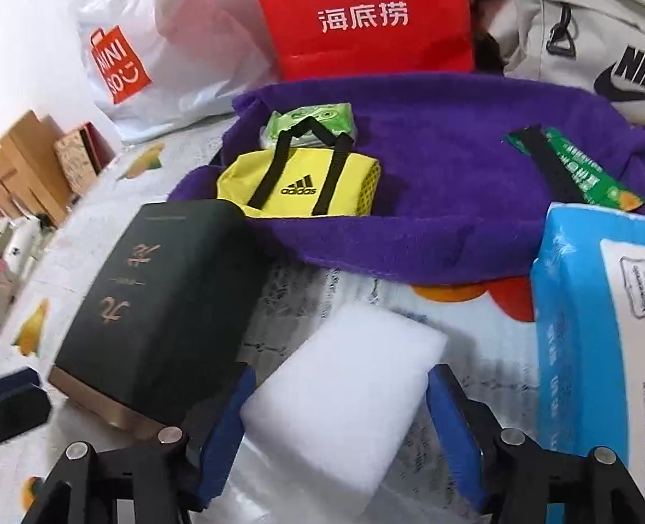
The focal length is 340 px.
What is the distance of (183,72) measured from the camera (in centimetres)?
31.6

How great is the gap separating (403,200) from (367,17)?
22.9cm

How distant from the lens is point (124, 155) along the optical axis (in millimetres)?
415

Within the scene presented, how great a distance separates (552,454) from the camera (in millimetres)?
60

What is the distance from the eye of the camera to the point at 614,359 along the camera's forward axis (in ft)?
0.249

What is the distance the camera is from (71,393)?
0.114m

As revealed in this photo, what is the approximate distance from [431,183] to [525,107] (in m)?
0.150

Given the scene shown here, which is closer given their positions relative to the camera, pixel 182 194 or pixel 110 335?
pixel 110 335

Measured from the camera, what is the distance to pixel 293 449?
90mm

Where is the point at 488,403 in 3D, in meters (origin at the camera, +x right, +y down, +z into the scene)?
(0.077, 0.065, 0.132)

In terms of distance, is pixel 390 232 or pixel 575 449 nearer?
pixel 575 449

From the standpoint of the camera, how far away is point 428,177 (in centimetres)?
22.6

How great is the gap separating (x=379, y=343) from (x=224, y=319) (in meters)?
0.078

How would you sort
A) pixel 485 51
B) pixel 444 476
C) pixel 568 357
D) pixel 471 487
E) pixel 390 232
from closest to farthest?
pixel 471 487
pixel 568 357
pixel 444 476
pixel 390 232
pixel 485 51

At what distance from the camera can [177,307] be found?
5.19 inches

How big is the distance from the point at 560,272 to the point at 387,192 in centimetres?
13.5

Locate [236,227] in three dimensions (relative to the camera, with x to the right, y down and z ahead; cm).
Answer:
(-4.3, -1.8, 16.6)

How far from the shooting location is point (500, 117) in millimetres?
260

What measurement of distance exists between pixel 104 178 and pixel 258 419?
0.441 metres

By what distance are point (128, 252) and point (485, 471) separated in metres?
0.181

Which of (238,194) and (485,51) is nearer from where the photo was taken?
(238,194)

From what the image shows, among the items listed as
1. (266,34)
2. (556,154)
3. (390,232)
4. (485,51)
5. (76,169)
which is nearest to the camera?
(390,232)

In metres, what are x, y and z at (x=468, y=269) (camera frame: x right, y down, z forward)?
(0.073, 0.003, 0.159)
